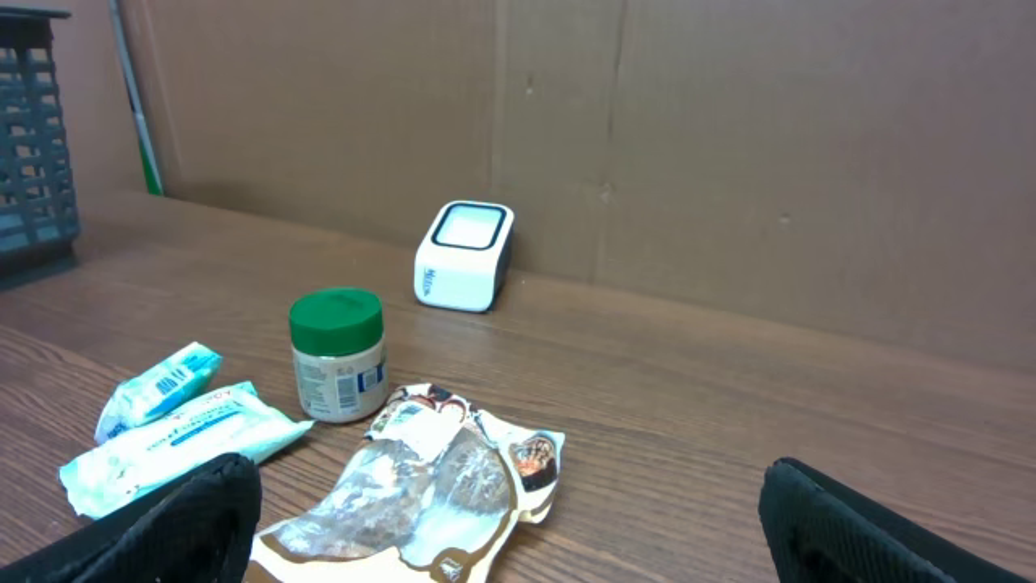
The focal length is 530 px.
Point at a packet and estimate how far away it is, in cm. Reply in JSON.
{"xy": [220, 423], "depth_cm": 34.4}
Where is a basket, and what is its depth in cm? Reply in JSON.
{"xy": [38, 191], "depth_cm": 56.4}
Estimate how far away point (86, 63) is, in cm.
88.0
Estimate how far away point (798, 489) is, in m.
0.083
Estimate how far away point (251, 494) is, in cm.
9.4
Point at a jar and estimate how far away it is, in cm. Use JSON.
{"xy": [335, 314], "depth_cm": 37.2}
